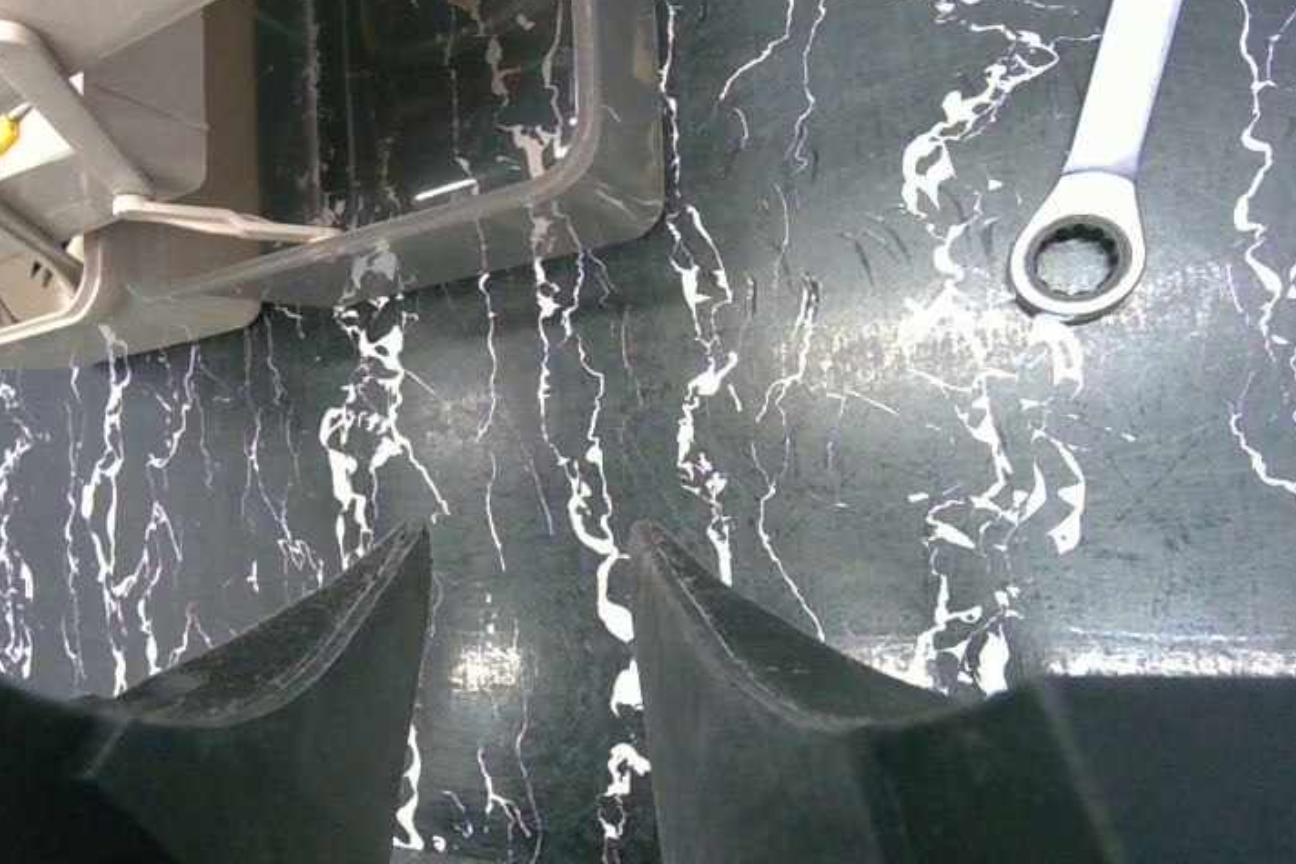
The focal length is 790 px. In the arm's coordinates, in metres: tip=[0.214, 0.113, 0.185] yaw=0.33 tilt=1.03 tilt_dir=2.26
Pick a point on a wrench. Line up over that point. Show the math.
Wrench: pixel (1089, 200)
Going straight down, the gripper lands at: (745, 504)
Error right in the picture ≈ 0.113 m
Error up in the picture ≈ 0.096 m
Picture right, in the arm's axes = (cos(yaw), sin(yaw)) = (cos(0.33), sin(0.33)) = (0.946, 0.324)
Picture up, in the arm's axes = (-sin(yaw), cos(yaw)) = (-0.324, 0.946)
Move = error right · picture right + error up · picture up = 0.113 · (0.946, 0.324) + 0.096 · (-0.324, 0.946) = (0.076, 0.127) m
Target = tip + move = (0.214, 0.113) + (0.076, 0.127) = (0.290, 0.240) m
Length of the move = √(0.076² + 0.127²) = 0.148 m
Lined up to begin with (within 0.02 m)? 0.148 ≥ 0.02, so no
